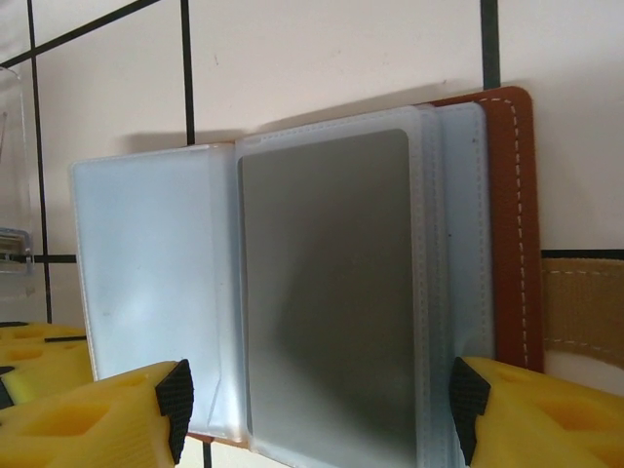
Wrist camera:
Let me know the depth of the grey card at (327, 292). It's 0.100m away.
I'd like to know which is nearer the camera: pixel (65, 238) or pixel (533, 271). Pixel (533, 271) is the nearer one.
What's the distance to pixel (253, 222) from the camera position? Its depth is about 0.111m.
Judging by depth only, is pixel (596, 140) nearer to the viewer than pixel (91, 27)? Yes.
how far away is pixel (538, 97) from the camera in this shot Its depth is about 0.089m.
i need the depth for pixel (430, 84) Roughly 0.100m.
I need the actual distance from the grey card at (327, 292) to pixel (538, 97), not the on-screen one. About 0.069m, straight-line.
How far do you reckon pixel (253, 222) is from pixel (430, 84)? It's about 0.061m.
